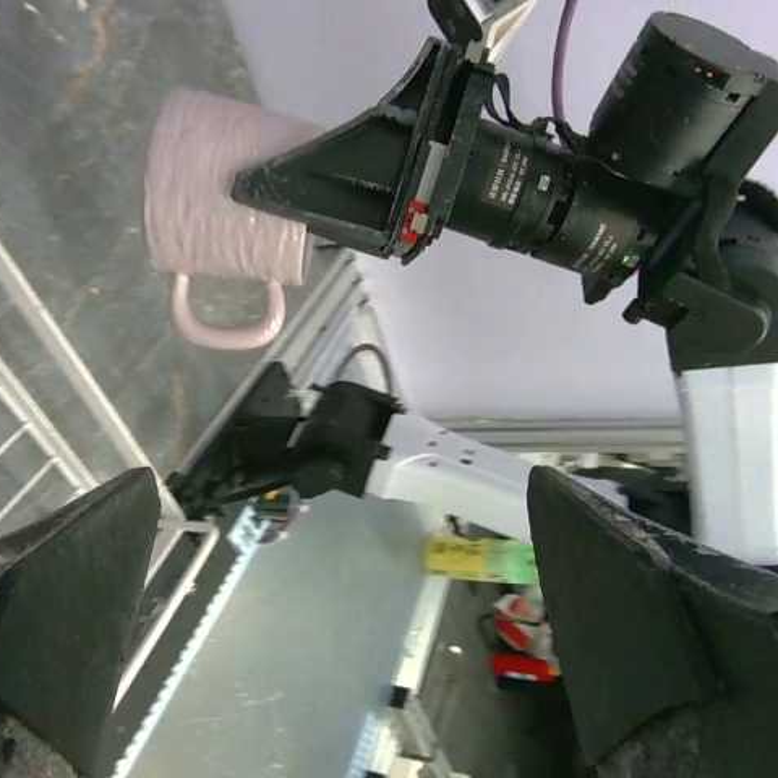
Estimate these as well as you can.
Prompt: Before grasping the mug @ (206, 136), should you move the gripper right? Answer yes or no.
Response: No

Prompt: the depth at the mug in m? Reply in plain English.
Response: Looking through the camera, the mug is about 0.309 metres away.

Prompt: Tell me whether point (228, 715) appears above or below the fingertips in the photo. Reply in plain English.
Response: In the photo, point (228, 715) is below the fingertips.

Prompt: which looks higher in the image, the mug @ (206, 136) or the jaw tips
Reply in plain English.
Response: The mug @ (206, 136) is higher in the image.

